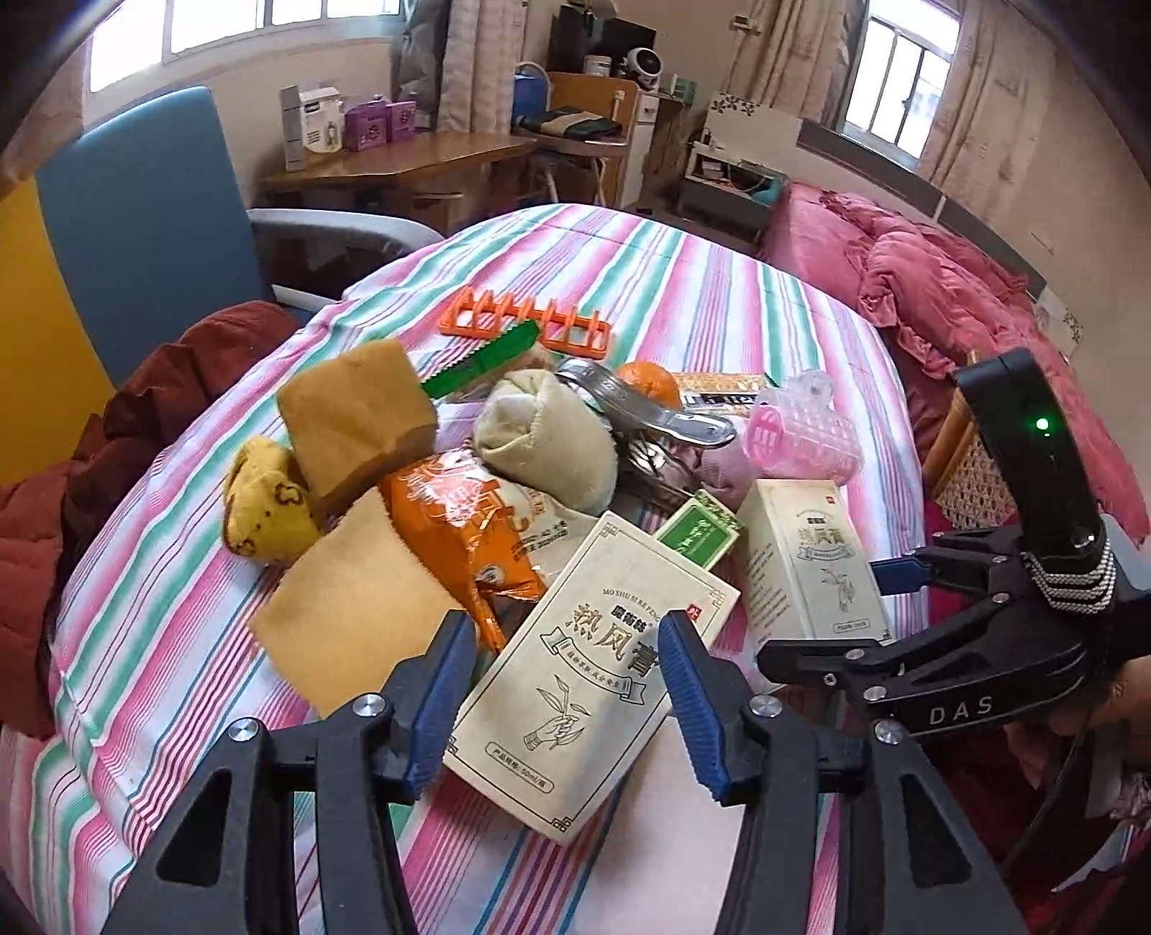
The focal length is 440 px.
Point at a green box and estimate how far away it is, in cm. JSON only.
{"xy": [698, 528], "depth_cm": 21.1}
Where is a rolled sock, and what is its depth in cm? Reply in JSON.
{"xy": [547, 437], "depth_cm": 18.3}
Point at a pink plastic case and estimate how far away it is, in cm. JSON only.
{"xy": [803, 437], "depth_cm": 20.6}
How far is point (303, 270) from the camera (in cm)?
86.3
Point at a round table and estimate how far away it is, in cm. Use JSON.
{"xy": [719, 289], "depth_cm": 44.5}
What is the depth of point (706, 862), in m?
0.139
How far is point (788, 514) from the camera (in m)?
0.198
